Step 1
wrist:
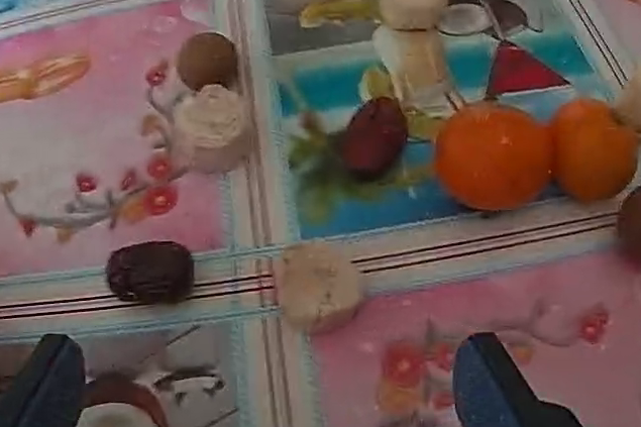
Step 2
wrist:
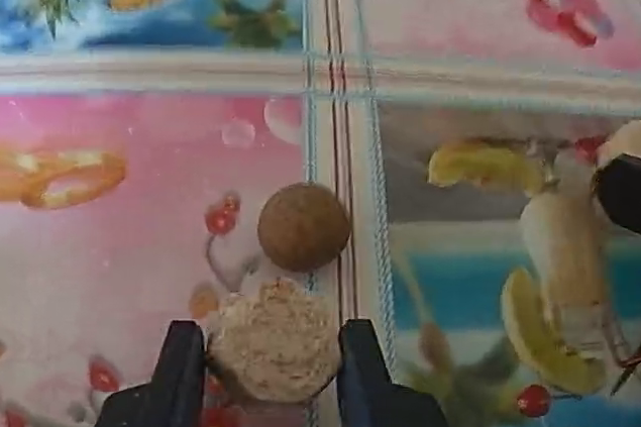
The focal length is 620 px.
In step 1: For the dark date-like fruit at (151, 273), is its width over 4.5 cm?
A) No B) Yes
A)
